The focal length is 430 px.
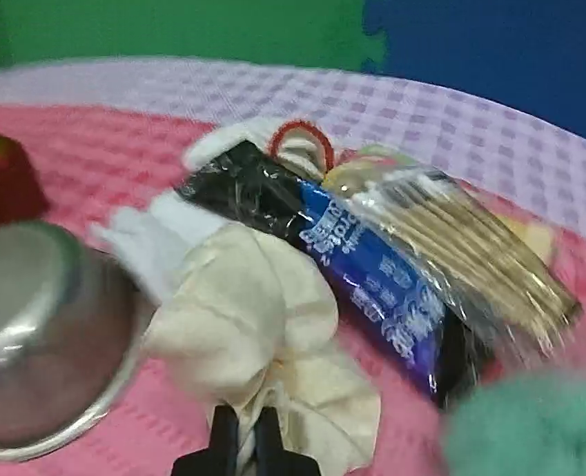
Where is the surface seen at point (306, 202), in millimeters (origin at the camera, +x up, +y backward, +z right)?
(16, -185, 6)

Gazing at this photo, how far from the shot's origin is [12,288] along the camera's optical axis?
5.56 inches

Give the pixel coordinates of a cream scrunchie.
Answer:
[265,311]

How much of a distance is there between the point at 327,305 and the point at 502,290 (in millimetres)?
70

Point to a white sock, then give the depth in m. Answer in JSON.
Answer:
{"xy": [161, 236], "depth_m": 0.181}

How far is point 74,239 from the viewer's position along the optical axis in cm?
16.7

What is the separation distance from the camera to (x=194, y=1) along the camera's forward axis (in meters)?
0.42

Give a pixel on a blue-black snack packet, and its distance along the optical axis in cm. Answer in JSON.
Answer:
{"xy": [360, 256], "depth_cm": 17.2}

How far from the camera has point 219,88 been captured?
1.279 feet

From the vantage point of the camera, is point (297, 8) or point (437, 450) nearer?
point (437, 450)

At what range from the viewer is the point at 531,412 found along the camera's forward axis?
11.8 cm

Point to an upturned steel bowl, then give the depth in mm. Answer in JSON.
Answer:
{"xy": [22, 331], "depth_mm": 128}

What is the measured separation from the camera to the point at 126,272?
181 millimetres

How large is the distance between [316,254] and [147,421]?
0.10 m

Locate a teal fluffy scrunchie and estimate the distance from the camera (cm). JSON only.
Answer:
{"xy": [544, 460], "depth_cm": 10.4}

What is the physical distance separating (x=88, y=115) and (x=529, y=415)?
16.29 inches

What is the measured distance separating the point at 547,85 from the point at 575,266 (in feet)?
0.67

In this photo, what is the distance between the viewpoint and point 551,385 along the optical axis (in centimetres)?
12.6

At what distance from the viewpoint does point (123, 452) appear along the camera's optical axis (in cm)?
13.4

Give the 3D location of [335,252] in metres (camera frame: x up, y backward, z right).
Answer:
(-0.006, -0.176, 0.018)

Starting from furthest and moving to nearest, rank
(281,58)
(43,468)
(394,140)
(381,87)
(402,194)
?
1. (281,58)
2. (381,87)
3. (394,140)
4. (402,194)
5. (43,468)

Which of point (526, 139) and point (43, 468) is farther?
point (526, 139)
